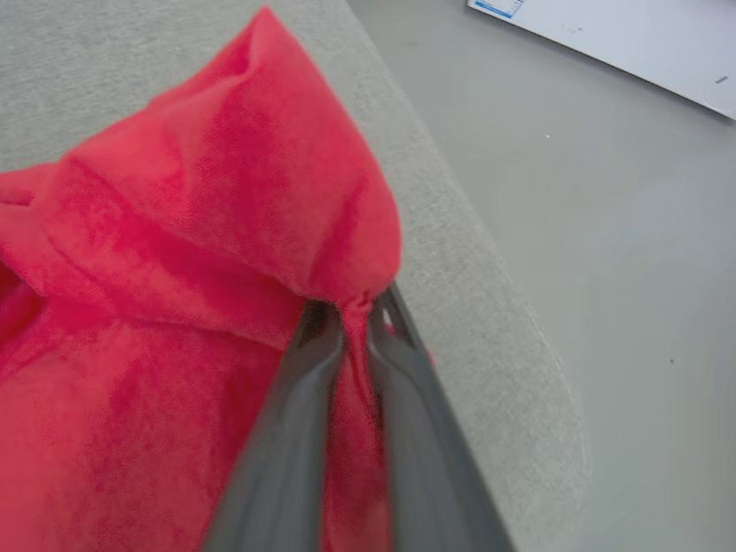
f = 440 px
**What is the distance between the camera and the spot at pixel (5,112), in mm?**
158

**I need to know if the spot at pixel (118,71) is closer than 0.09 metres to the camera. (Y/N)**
N

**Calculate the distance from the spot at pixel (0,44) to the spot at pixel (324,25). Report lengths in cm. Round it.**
14

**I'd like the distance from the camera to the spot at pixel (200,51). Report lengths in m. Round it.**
0.19

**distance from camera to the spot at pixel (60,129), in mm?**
162

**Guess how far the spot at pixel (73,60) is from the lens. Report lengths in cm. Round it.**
17

